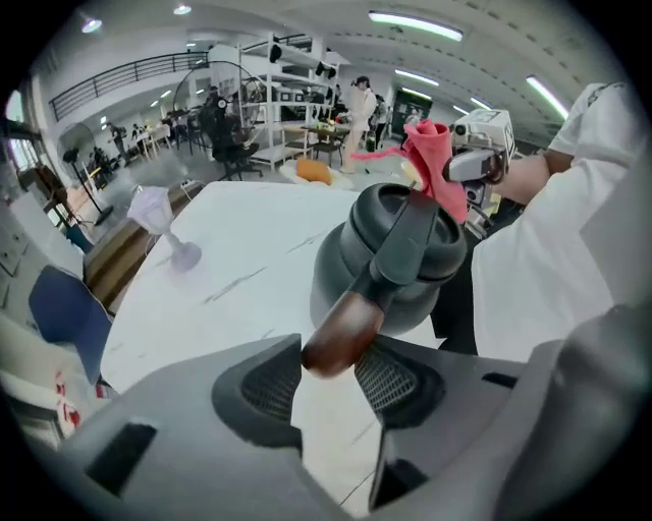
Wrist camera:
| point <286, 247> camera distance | 34.6 centimetres |
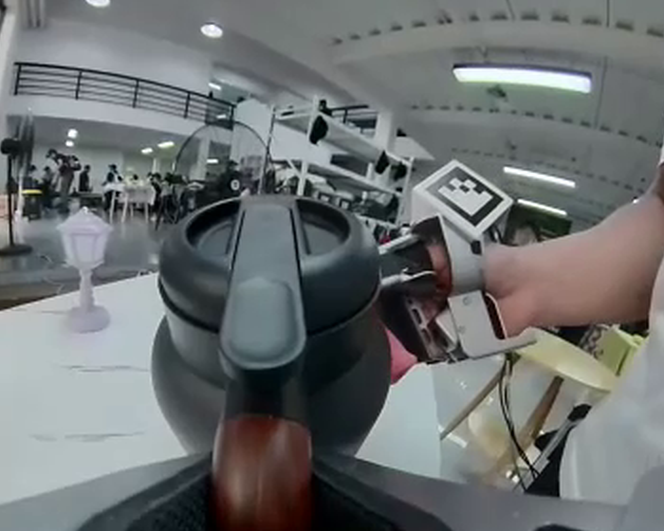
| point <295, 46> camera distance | 283.1 centimetres |
